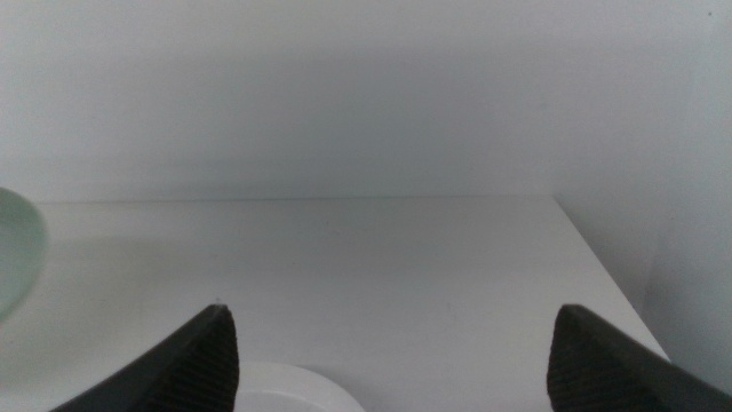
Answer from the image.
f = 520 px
L/R offset to the mint green bowl at pixel [24, 238] from the tips? (Unit: inches) Round it. Digits only. Count left as positive. 11
Depth of the mint green bowl at pixel [24, 238] from the viewer? (Unit: inches) Round it. Digits only. 17
